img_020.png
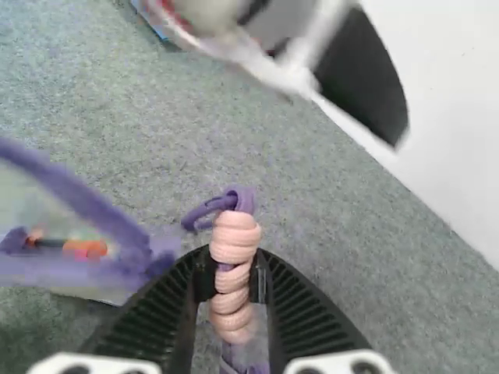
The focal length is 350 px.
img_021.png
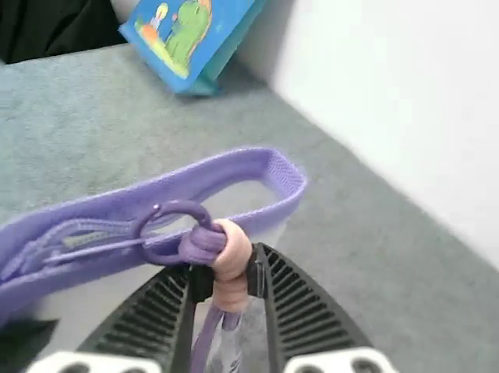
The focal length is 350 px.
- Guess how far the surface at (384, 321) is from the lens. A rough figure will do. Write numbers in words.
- thirty-four centimetres
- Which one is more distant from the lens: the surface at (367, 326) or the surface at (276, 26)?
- the surface at (276, 26)
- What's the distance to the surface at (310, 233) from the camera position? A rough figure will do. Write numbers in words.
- thirty-nine centimetres
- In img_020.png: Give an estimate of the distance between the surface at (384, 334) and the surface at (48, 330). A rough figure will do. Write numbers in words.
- thirty centimetres
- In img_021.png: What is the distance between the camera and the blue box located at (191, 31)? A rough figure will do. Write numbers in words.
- fifty-one centimetres
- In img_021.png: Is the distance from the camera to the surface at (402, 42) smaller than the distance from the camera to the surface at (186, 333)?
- no
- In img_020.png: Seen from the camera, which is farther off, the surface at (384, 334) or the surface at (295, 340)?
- the surface at (384, 334)
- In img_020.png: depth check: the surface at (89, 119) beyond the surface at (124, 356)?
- yes
